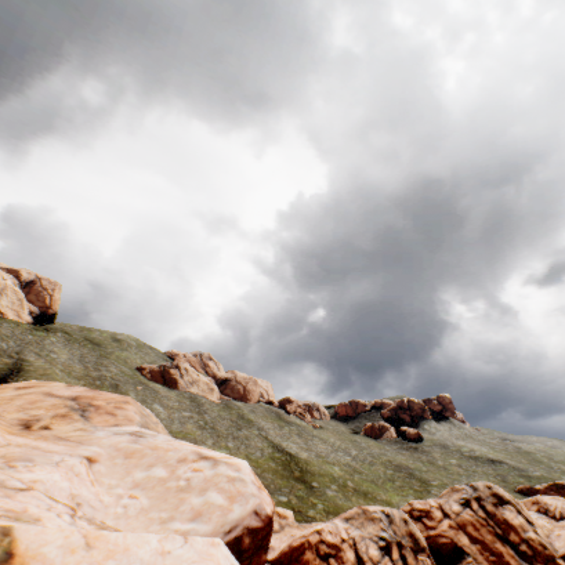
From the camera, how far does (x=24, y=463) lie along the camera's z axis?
15.3 m

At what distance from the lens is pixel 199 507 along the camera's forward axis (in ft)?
51.1

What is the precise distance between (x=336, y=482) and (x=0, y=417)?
50137 mm

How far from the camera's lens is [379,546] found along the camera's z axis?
33797 mm

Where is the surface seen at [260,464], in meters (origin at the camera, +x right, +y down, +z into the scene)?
(-2.59, 25.99, 62.95)

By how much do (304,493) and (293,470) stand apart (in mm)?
7021

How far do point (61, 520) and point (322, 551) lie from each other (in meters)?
25.7

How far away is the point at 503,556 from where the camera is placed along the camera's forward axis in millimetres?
39903

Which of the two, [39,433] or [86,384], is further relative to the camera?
[86,384]

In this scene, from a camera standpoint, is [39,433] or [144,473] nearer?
[144,473]

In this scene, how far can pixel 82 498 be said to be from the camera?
1479cm

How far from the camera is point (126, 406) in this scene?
2357 cm

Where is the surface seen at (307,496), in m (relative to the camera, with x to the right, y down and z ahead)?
(3.51, 26.73, 54.39)

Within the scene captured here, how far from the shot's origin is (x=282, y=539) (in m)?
36.8

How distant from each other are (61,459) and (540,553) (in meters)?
45.5

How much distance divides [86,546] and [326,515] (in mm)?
46457

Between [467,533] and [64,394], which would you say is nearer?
[64,394]

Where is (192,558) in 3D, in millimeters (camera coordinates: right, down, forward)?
(-1976, 6415, 10442)

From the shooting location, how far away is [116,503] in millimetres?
15439

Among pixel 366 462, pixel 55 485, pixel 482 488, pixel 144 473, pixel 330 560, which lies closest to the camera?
pixel 55 485

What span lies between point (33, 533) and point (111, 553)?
1536 millimetres

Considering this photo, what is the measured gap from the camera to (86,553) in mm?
9466

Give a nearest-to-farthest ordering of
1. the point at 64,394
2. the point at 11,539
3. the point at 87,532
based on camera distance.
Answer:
the point at 11,539 → the point at 87,532 → the point at 64,394
